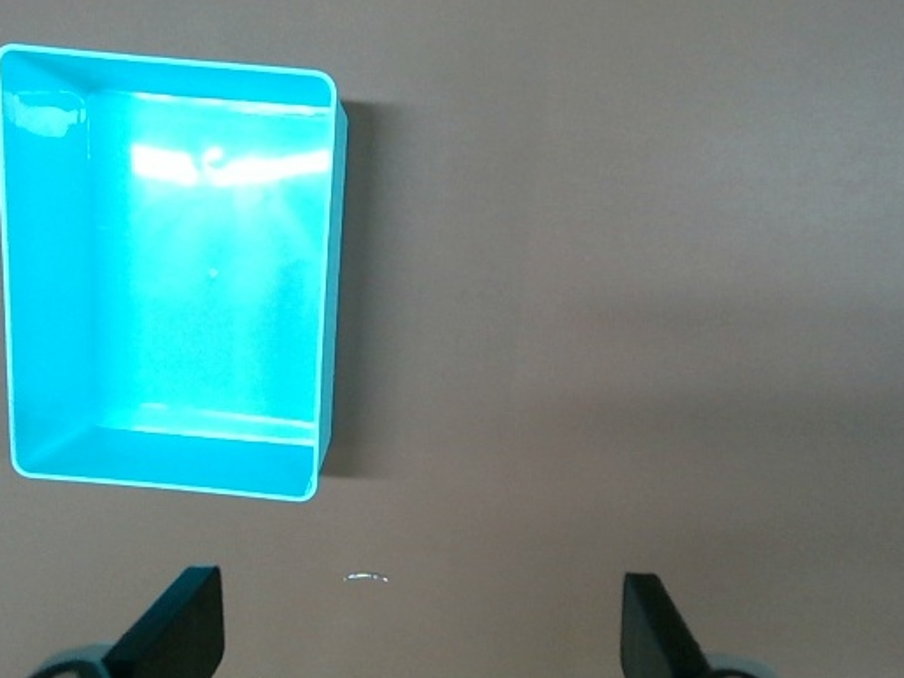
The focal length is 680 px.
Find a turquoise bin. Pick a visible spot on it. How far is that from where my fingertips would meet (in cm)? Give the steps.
Where the fingertips would meet: at (423, 611), depth ~ 16.4 cm
Turquoise bin: at (174, 188), depth ~ 58.4 cm
Forward = object depth - fingertip depth = 58.4 - 16.4 = 42.0 cm
Right of the fingertips ~ -24.2 cm
Down from the fingertips ~ -20.6 cm
Total distance = sqrt(forward**2 + right**2 + down**2) = sqrt(42.0**2 + (-24.2)**2 + (-20.6)**2) = 52.7 cm
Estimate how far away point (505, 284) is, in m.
0.60
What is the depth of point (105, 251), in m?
0.59
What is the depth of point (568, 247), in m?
0.60
